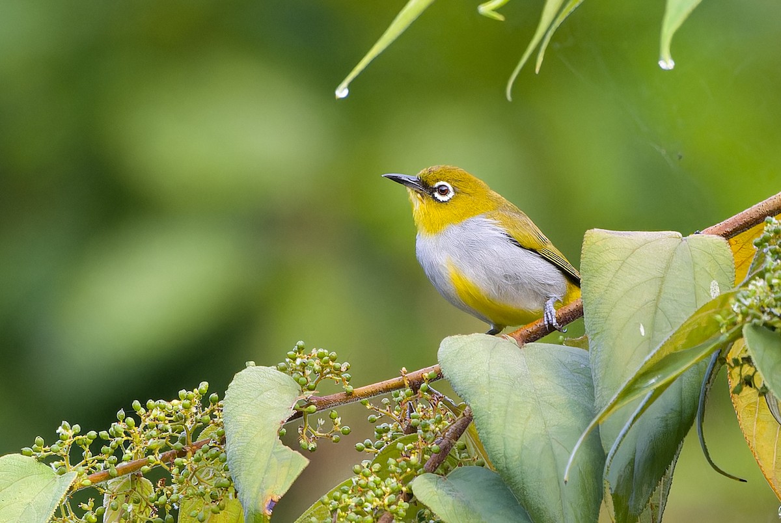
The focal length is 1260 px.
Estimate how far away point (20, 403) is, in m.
0.603
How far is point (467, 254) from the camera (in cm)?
40.9
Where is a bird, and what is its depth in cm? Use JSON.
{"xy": [485, 250], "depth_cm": 41.0}
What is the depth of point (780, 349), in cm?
20.9
